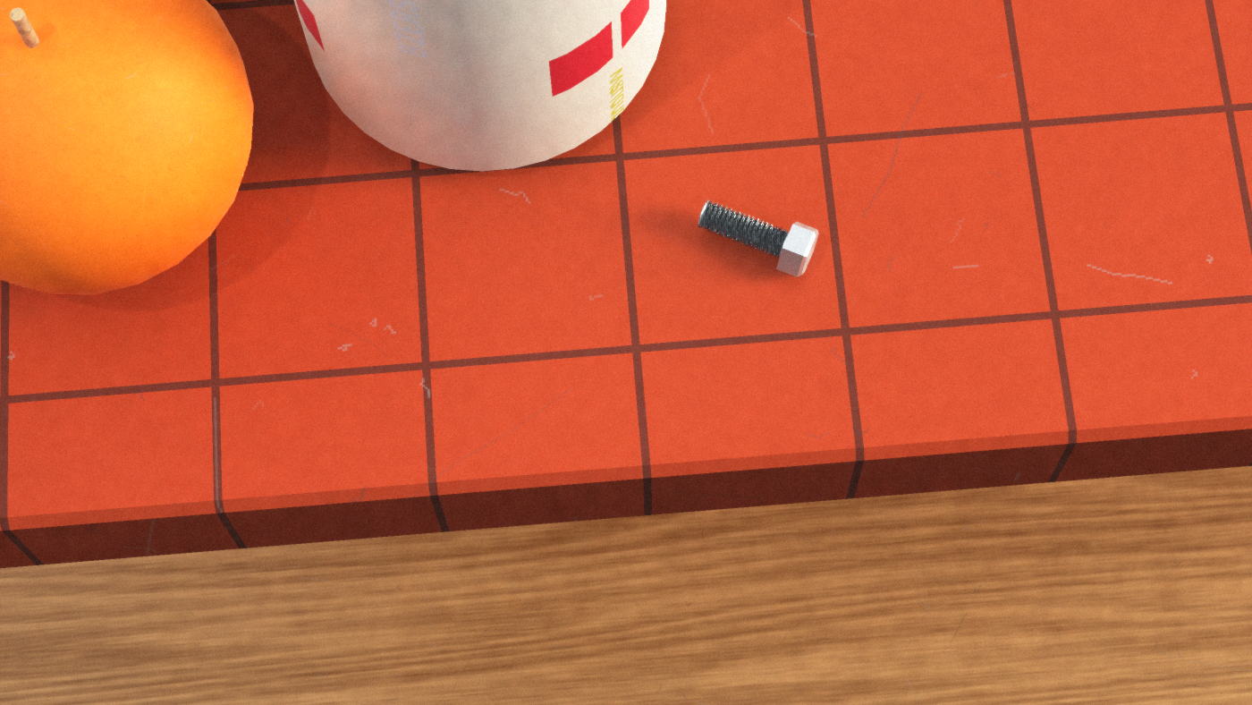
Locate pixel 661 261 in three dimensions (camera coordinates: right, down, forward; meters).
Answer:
(0.007, -0.018, 0.459)

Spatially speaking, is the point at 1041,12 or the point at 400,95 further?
the point at 1041,12

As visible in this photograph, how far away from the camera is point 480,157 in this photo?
0.454m

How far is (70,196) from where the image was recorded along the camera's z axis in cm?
41.1

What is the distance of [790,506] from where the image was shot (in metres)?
1.086

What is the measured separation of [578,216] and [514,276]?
18mm

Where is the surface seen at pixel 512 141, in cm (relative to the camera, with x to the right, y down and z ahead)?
(-2.2, -4.0, 44.9)

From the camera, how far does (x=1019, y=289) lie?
0.456 meters

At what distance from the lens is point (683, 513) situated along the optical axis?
1.085 m

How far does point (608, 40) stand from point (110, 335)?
0.114m

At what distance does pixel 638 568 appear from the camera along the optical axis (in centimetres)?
107.7

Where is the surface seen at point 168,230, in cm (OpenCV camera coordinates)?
(-8.3, -2.2, 42.4)

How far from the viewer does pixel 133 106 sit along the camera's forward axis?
41.1 centimetres

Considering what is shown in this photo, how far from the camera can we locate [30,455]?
0.448 meters

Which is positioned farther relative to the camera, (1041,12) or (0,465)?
(1041,12)

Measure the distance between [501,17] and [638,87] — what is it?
2.63 inches

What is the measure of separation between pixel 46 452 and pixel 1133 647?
710 mm

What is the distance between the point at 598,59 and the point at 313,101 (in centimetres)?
6.9

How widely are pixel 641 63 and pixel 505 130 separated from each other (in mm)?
32

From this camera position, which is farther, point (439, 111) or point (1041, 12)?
point (1041, 12)

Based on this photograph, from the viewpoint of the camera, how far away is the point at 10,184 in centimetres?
40.9
